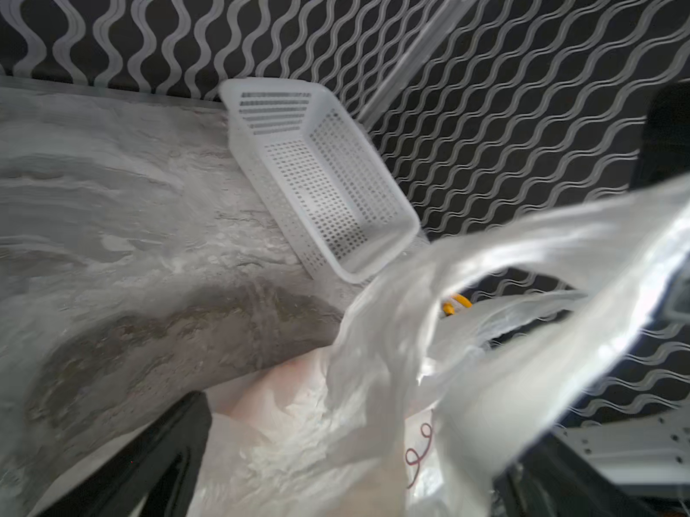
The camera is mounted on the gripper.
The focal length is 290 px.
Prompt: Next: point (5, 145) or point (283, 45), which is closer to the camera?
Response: point (5, 145)

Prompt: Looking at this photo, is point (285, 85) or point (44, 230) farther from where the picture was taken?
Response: point (285, 85)

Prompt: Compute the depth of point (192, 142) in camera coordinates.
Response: 45.9 centimeters

